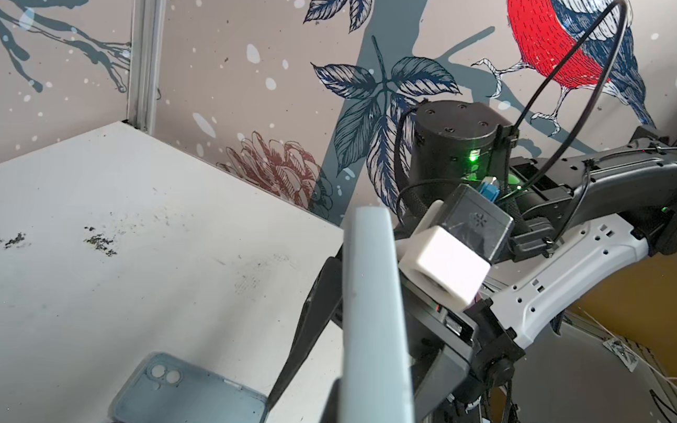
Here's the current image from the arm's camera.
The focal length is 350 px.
The distance between the lens and the point at 212,35 is 71.0 cm.
The point at 175,106 sits 81.3 cm from the camera.
From the viewpoint of this photo, the point at 324,14 is 62.7 cm away.
Seen from the camera, the point at 204,200 lies at a depth of 68.7 cm.
